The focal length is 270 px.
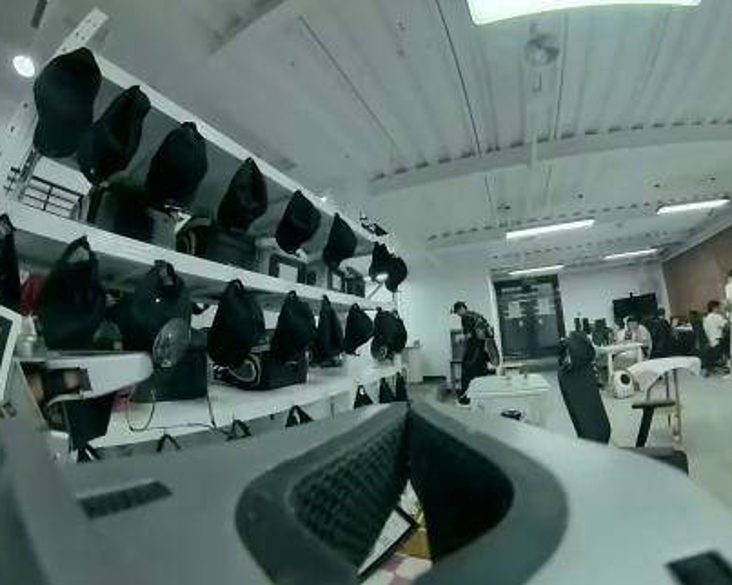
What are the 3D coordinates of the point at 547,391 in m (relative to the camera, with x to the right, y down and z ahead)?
(1.278, 0.744, 1.659)

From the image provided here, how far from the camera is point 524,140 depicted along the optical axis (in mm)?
1975

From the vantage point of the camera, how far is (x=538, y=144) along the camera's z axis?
6.386 feet

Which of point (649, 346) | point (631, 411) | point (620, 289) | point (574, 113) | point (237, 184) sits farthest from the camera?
point (620, 289)

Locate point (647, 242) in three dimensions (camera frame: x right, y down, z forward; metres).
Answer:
(4.955, -0.808, 3.290)

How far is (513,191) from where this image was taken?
2.841 metres

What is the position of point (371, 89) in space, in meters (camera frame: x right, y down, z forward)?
(-0.002, -1.414, 1.635)

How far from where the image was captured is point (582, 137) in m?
1.750

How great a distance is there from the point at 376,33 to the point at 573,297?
4940 mm

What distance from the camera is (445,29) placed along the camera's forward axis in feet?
3.673

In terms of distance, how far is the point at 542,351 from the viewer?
4289 mm

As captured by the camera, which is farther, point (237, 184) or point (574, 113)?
point (574, 113)

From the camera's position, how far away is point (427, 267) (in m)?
4.792

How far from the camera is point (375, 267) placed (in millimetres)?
1629

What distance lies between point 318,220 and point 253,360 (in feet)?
1.999

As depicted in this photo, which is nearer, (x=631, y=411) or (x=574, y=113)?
(x=574, y=113)

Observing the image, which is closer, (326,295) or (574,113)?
(326,295)

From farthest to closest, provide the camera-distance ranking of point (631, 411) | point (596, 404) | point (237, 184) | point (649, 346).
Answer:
point (649, 346)
point (631, 411)
point (596, 404)
point (237, 184)

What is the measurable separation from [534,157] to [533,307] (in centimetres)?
329.5

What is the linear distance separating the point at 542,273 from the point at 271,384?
4.933m

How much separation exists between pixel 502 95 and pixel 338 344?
2.013m

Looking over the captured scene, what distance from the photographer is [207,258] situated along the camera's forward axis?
0.905m

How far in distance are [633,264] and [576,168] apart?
3045 mm
